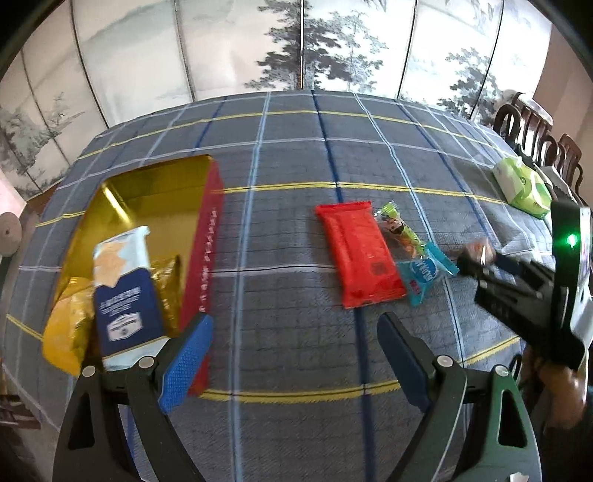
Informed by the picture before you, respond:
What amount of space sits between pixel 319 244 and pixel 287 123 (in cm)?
25.3

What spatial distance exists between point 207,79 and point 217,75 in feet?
0.150

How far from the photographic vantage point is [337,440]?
12.6 cm

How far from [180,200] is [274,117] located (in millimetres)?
239

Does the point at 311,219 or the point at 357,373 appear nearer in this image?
the point at 357,373

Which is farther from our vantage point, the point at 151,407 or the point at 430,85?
the point at 430,85

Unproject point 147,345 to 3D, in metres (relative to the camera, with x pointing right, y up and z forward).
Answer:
(-0.098, -0.061, 0.118)

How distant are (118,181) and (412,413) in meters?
0.410

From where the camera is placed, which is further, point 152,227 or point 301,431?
point 152,227

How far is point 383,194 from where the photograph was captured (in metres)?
0.259

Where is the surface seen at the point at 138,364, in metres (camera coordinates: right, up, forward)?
(-0.058, -0.042, 0.062)

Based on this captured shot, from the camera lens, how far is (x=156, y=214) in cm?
24.4

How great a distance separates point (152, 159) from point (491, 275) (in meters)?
0.485

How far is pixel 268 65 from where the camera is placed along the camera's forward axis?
698mm

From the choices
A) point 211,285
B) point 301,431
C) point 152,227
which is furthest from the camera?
point 152,227

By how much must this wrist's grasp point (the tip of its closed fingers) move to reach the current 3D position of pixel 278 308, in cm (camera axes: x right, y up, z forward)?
(-1.4, -1.3, 5.6)

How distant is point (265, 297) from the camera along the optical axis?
192 mm

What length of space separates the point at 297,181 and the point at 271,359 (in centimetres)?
19.9

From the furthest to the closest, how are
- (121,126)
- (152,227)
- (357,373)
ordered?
(121,126), (152,227), (357,373)

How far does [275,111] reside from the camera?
381 mm

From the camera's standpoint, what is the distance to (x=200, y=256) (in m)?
0.172

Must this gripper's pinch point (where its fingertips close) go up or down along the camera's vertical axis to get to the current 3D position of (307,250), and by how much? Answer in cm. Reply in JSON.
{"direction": "up", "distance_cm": 3.6}

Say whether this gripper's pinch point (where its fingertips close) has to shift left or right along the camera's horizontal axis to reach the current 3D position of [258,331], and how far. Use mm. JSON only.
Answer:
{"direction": "left", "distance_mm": 30}

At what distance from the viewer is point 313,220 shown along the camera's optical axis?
0.235m

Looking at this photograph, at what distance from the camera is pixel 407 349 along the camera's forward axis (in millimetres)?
75

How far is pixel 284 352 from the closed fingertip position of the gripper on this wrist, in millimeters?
58

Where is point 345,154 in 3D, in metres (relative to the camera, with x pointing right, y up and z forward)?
(0.071, 0.138, 0.300)
